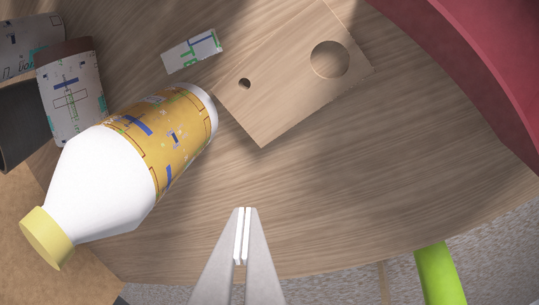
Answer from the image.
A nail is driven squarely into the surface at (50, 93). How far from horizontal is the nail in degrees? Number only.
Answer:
72
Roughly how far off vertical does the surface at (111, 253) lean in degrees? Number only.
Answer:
90
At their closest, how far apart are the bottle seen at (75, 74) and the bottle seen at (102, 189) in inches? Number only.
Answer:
2
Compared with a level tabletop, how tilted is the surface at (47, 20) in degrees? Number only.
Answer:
90
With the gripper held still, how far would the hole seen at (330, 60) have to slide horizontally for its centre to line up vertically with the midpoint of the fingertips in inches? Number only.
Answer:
2
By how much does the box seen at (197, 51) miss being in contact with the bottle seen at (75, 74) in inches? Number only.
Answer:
3
